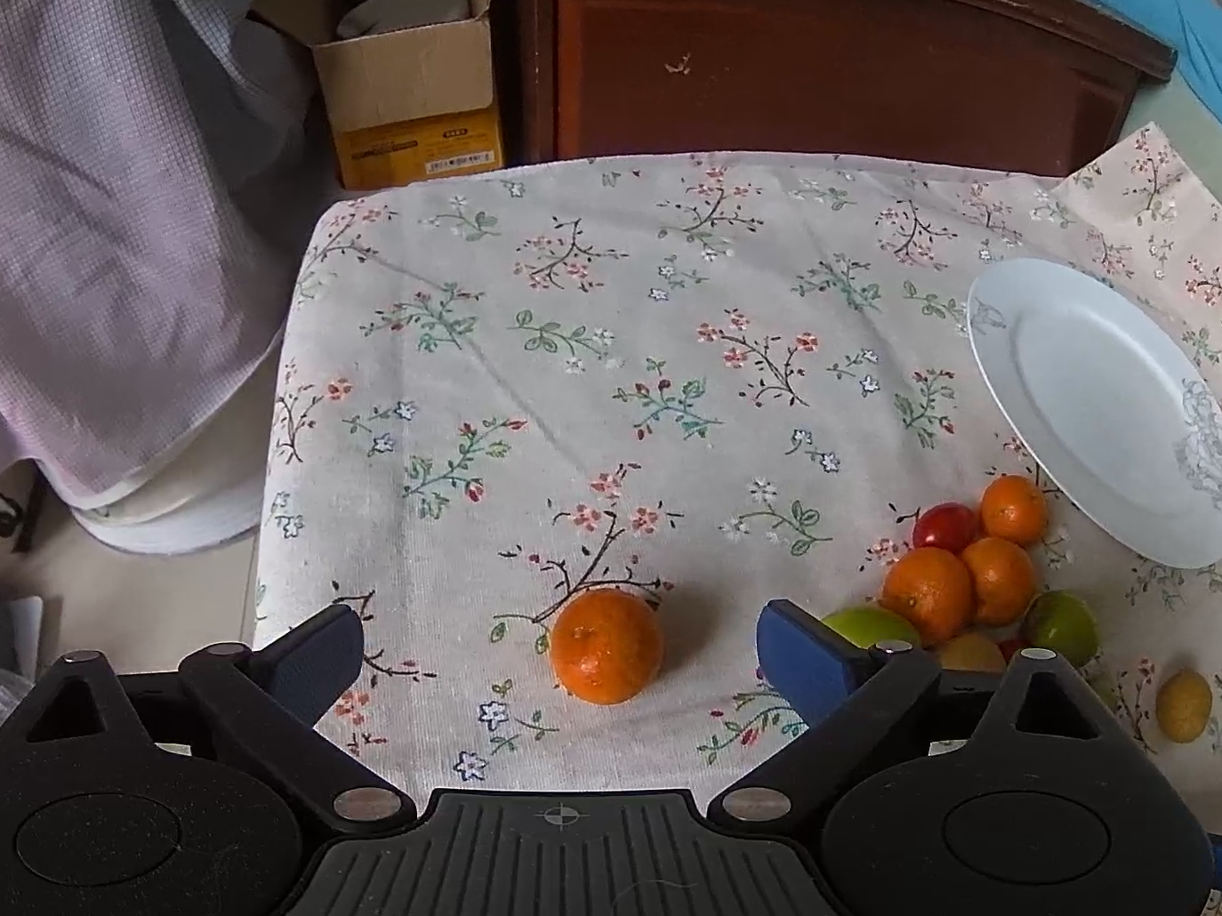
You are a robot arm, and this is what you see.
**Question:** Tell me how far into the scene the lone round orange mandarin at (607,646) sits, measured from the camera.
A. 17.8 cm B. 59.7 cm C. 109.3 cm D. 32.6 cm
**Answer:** A

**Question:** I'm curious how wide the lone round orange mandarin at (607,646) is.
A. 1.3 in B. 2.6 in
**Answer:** A

